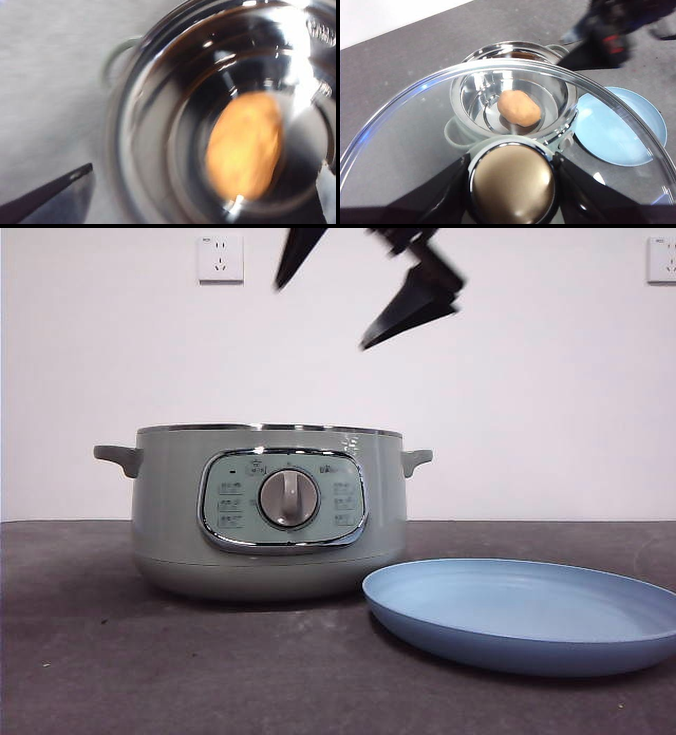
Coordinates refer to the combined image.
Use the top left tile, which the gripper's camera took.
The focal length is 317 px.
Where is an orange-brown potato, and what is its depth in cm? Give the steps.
Pixel: (244, 147)
Opposite edges: (231, 200), (258, 92)
Span in the image = √((258 − 231)² + (200 − 92)²) = 111 px
True span ≈ 9.4 cm
Distance from the camera = focal length × true span ÷ span in the image = 317 × 9.4 ÷ 111 = 26.8 cm
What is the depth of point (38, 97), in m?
0.483
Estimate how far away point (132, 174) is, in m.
0.255
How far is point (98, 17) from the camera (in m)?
0.511
